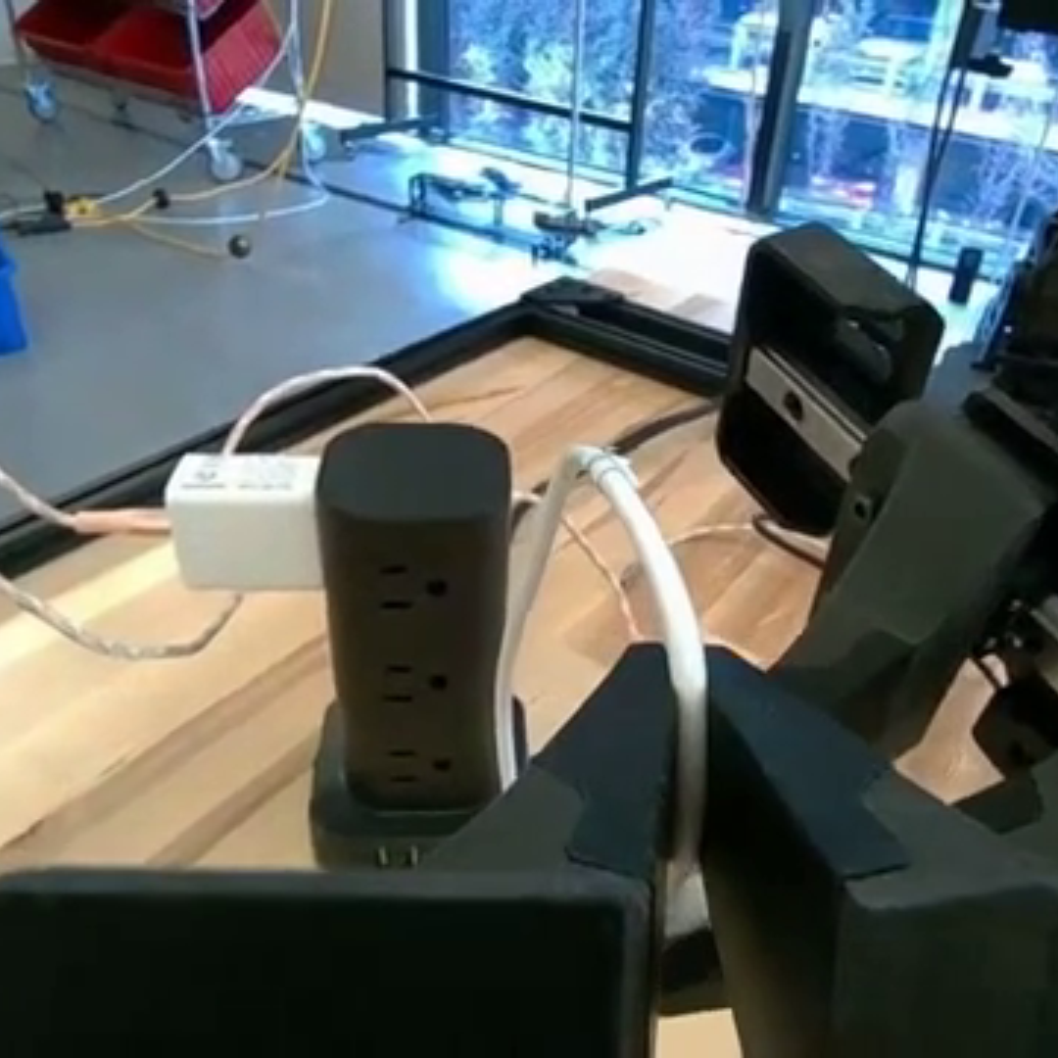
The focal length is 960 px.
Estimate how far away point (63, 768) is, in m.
0.389
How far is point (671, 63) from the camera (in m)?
3.407
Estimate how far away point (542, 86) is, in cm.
363.6
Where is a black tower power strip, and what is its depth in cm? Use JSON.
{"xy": [412, 630], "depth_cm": 30.3}
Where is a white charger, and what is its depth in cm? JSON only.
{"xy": [239, 512], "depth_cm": 29.9}
